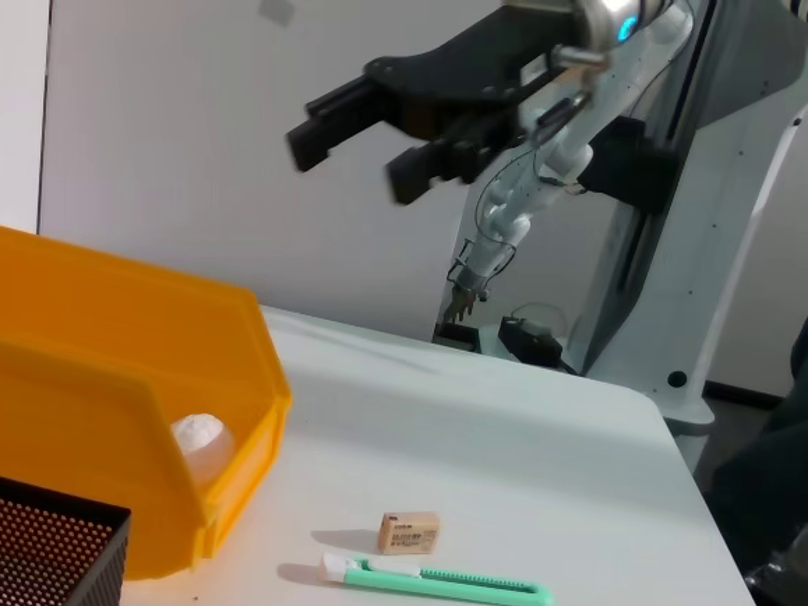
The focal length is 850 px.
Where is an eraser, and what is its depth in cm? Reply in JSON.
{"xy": [410, 532], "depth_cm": 47.7}
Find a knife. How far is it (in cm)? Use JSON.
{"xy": [440, 584], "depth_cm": 44.9}
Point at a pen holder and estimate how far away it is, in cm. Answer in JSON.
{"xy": [14, 573], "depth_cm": 30.6}
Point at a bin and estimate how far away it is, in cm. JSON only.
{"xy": [83, 323], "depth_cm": 50.5}
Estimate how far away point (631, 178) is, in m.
1.93
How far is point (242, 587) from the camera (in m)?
0.43
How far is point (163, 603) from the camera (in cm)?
40.9
